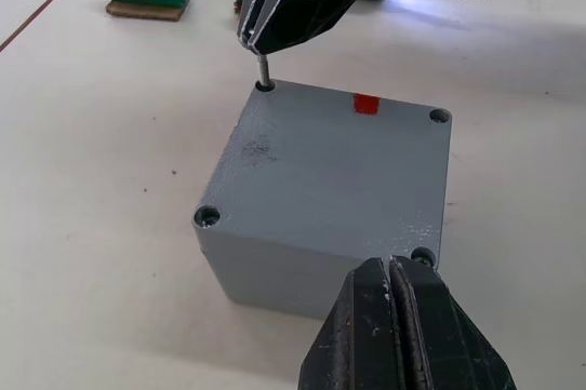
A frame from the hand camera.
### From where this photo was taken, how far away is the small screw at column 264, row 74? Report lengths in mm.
about 157 mm

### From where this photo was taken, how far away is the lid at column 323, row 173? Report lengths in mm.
about 141 mm

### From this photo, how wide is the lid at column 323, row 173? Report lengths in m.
about 0.074 m

